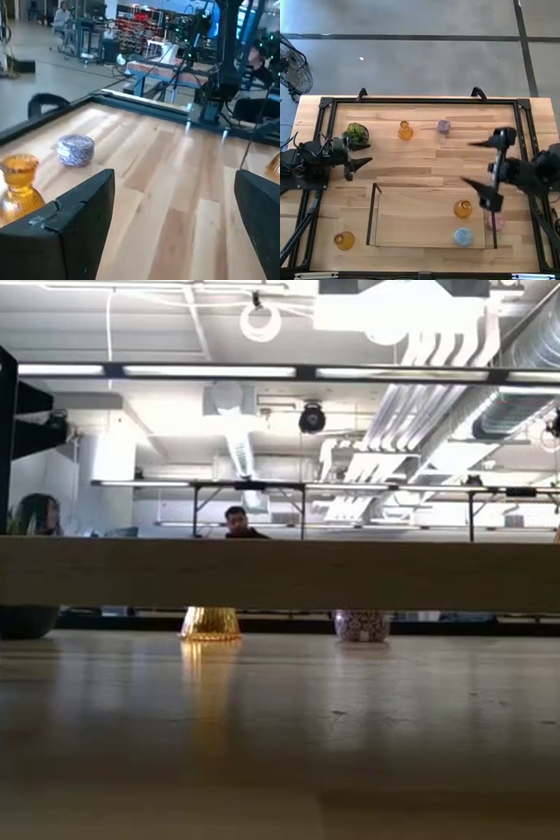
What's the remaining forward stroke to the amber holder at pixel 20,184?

About 139 mm, forward only.

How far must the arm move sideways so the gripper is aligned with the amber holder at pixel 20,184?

For the amber holder at pixel 20,184: 153 mm to the left.

